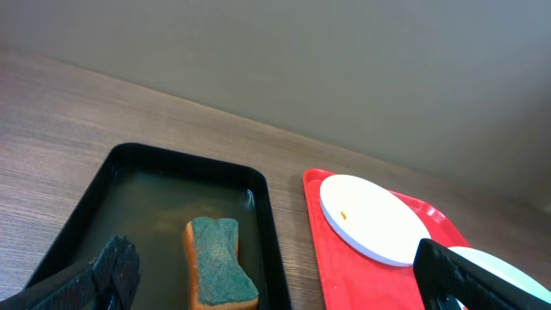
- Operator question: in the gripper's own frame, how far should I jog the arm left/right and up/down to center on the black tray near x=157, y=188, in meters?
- Shift 0.143 meters left and 0.111 meters down.
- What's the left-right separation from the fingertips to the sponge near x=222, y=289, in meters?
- Roughly 0.044 meters left.
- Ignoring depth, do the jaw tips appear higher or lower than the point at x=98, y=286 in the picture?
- In the picture, the jaw tips appear higher than the point at x=98, y=286.
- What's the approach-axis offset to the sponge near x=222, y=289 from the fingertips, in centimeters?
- Approx. 8.8 centimeters.
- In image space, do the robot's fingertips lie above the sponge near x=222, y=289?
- Yes.
